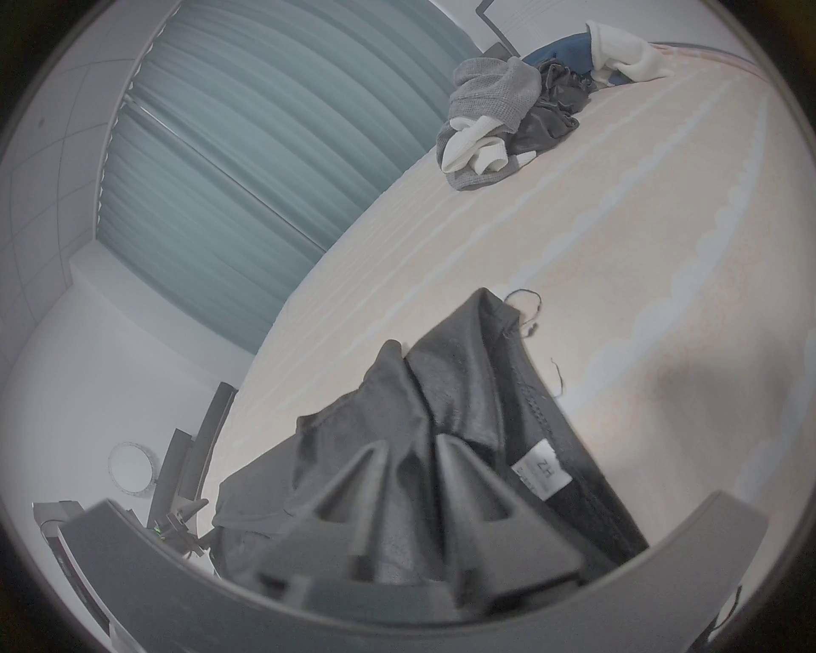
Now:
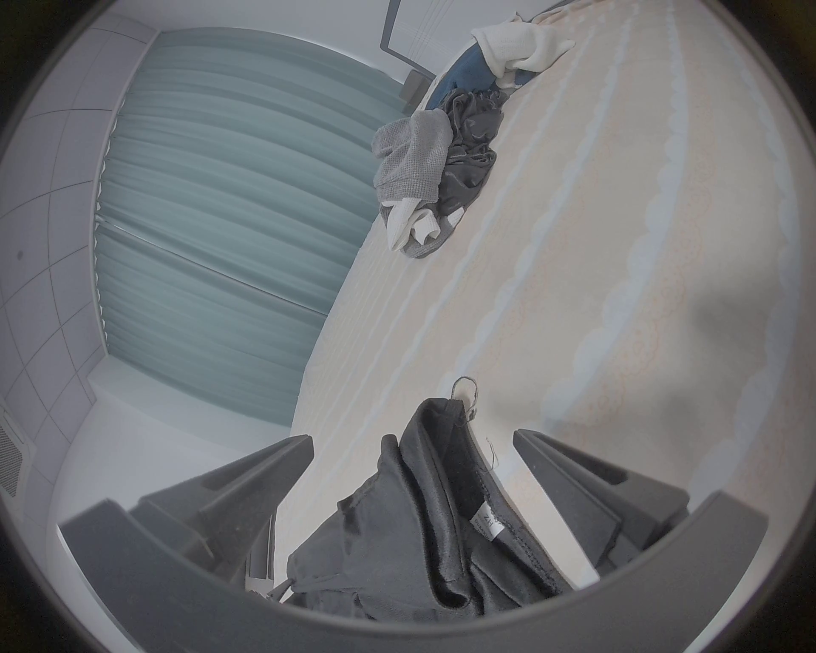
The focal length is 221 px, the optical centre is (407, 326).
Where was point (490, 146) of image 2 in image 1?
[573, 116]
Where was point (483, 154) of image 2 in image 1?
[567, 117]
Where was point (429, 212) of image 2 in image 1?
[500, 141]
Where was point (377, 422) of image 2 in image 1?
[373, 341]
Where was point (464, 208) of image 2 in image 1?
[537, 153]
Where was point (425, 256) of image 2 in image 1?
[477, 188]
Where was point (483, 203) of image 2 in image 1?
[560, 153]
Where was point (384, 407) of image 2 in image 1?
[388, 324]
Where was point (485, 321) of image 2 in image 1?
[558, 239]
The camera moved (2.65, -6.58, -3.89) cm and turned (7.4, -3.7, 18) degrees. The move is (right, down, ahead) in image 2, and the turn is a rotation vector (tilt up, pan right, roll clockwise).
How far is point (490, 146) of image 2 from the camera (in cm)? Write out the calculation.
Match in image 1: (573, 116)
Lens distortion: too large to triangulate
Depth ~ 25.3 cm
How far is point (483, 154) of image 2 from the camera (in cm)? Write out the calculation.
Match in image 1: (567, 117)
Lens distortion: too large to triangulate
Depth ~ 23.5 cm
